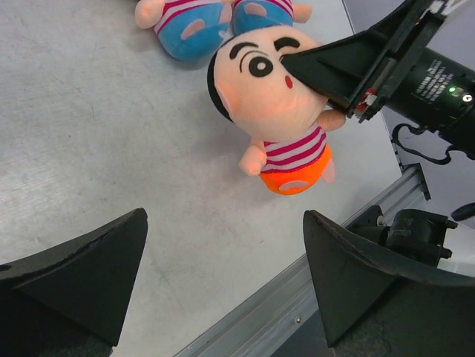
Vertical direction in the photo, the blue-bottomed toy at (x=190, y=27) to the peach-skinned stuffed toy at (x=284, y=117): down.
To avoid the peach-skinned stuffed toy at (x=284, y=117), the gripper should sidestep left.
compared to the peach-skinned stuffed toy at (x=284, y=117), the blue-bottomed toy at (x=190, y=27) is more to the left in this shot.
